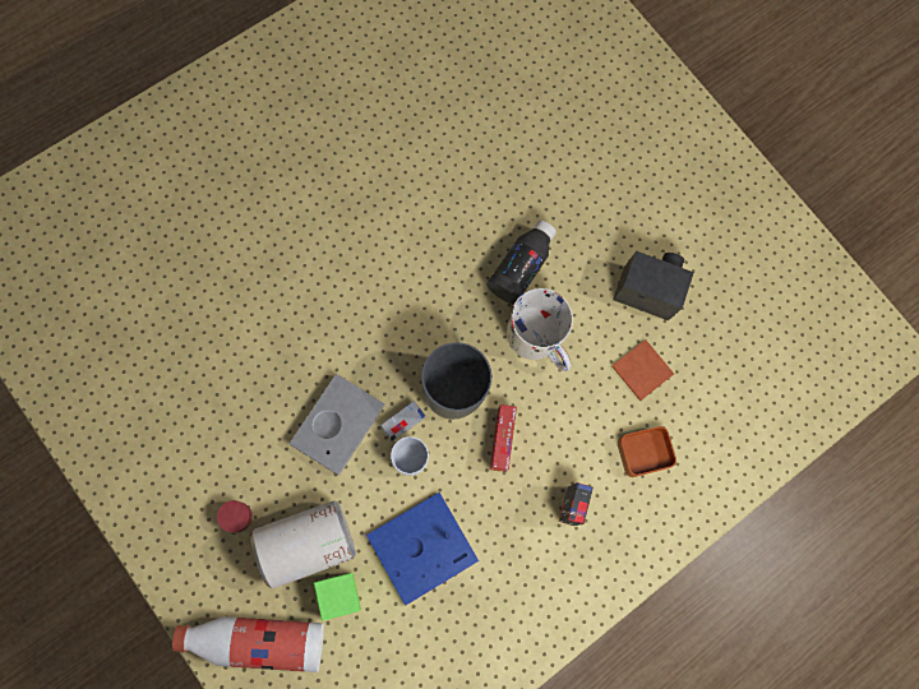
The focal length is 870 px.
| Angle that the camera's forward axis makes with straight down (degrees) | 14 deg |
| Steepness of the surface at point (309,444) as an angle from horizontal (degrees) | 1 deg |
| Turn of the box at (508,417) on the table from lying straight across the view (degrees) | 82 deg |
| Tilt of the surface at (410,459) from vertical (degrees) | 90 deg |
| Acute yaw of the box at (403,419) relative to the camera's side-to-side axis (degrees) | 37 deg |
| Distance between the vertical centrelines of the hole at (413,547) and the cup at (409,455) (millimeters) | 110 mm |
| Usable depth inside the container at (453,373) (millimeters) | 92 mm |
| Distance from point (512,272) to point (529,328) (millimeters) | 81 mm |
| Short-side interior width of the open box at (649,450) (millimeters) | 51 mm |
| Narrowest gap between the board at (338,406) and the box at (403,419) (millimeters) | 11 mm |
